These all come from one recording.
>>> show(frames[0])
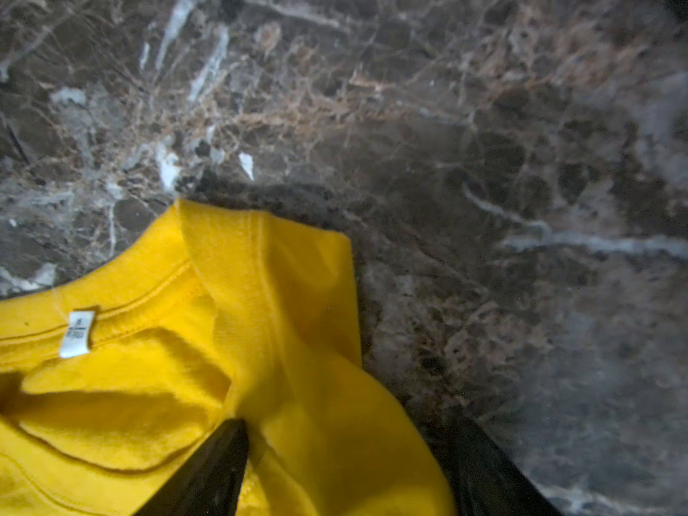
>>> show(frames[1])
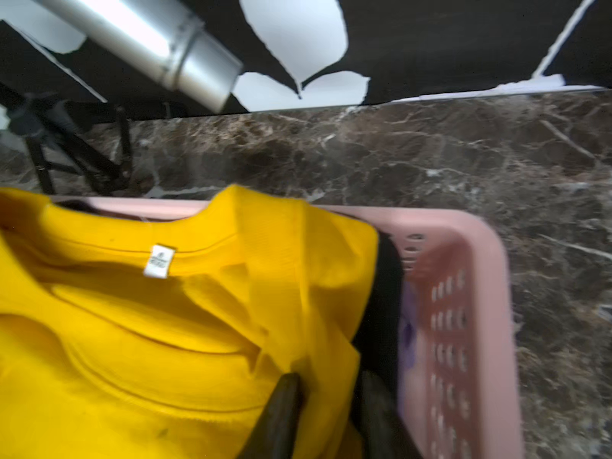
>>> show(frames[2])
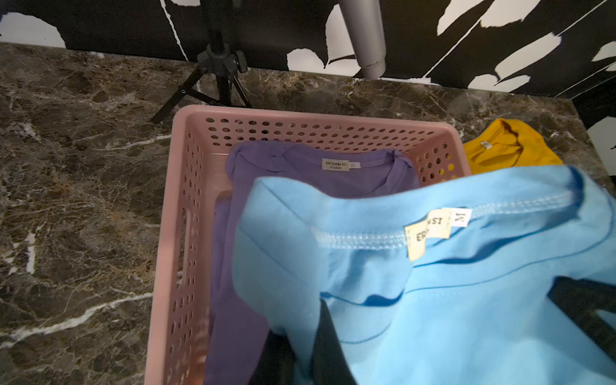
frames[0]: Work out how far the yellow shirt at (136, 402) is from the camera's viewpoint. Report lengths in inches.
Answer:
4.4 in
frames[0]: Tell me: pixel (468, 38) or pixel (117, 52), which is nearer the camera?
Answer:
pixel (468, 38)
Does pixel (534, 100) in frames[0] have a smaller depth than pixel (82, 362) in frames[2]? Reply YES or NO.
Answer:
YES
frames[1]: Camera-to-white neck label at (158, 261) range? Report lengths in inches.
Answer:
5.8 in
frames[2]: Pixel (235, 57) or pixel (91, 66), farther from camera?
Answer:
pixel (91, 66)
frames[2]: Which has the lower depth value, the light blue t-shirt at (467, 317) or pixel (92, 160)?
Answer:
the light blue t-shirt at (467, 317)
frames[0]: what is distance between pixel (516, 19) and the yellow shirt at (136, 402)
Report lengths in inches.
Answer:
6.8 in
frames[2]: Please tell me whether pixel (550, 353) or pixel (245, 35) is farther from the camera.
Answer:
pixel (245, 35)
